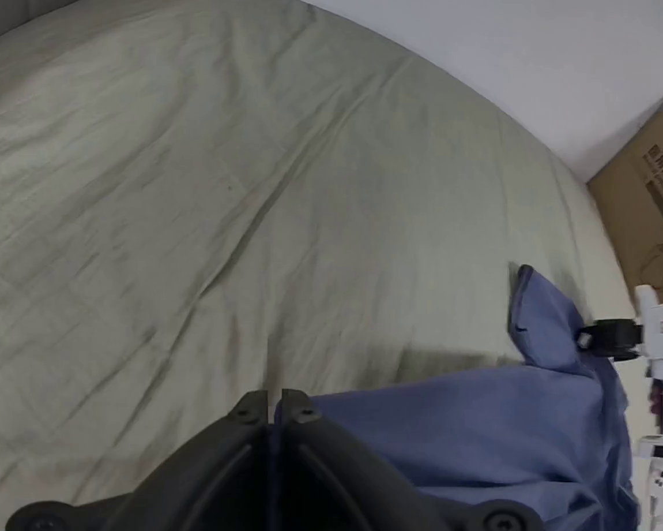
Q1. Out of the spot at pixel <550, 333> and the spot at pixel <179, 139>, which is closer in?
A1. the spot at pixel <179, 139>

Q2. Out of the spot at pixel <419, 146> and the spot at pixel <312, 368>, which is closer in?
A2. the spot at pixel <312, 368>

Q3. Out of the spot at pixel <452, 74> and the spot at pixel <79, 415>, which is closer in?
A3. the spot at pixel <79, 415>

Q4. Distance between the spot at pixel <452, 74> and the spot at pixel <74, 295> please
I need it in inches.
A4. roughly 39 inches

